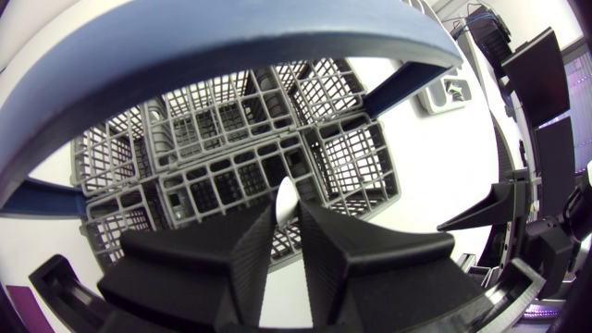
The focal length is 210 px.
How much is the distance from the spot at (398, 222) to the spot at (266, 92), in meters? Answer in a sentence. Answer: Taking depth into account, the spot at (398, 222) and the spot at (266, 92) are 0.277 meters apart.
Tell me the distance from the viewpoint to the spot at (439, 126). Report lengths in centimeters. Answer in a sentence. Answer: Seen from the camera, the spot at (439, 126) lies at a depth of 35.7 centimeters.
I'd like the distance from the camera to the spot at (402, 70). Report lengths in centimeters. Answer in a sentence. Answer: Looking through the camera, the spot at (402, 70) is about 10.4 centimeters away.
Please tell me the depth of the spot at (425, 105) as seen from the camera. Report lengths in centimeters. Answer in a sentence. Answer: Measured from the camera, the spot at (425, 105) is 32.8 centimeters away.
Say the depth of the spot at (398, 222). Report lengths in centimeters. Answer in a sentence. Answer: Measured from the camera, the spot at (398, 222) is 27.7 centimeters away.
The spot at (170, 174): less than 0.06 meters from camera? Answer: No.
